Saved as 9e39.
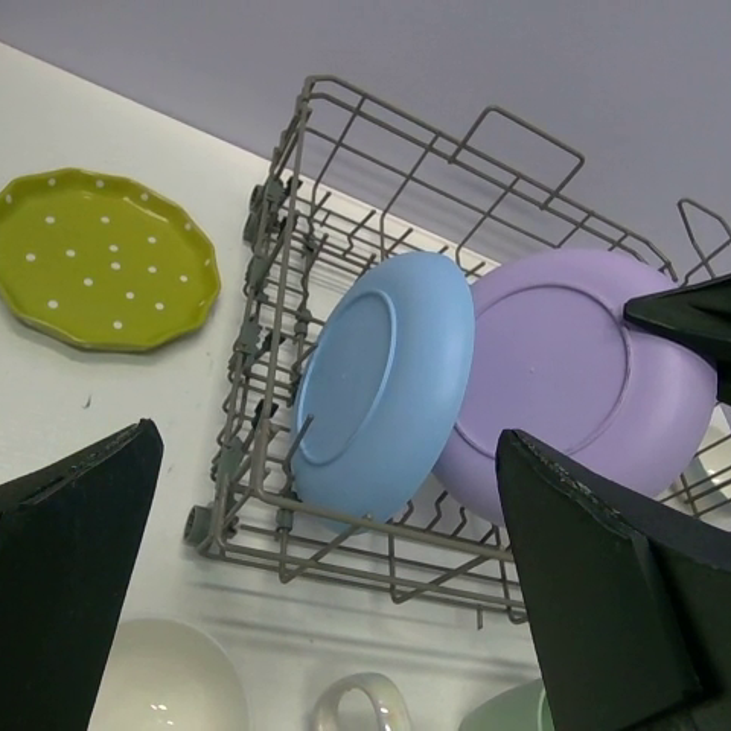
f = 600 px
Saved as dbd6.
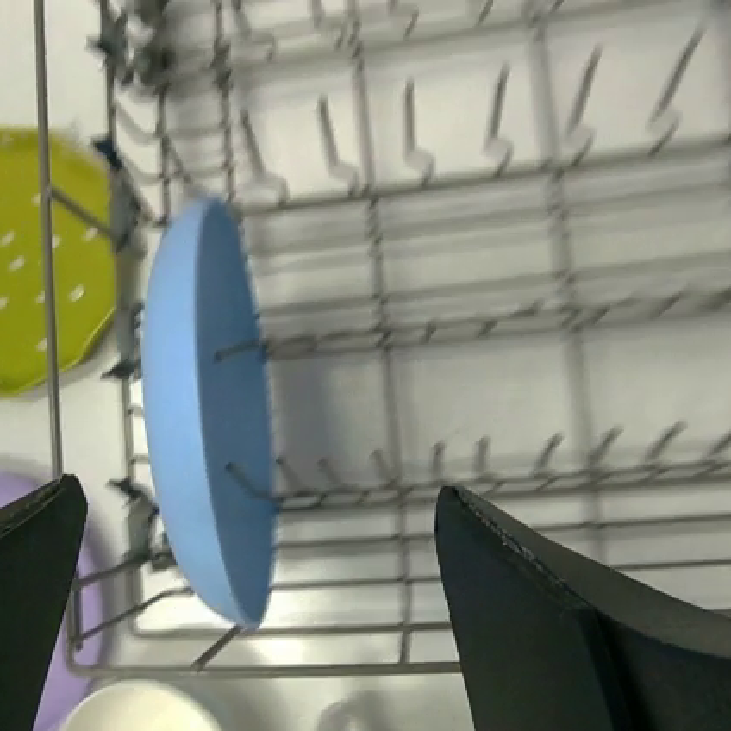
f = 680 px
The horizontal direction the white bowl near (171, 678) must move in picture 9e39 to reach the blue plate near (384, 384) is right.
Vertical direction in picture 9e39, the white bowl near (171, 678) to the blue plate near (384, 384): up.
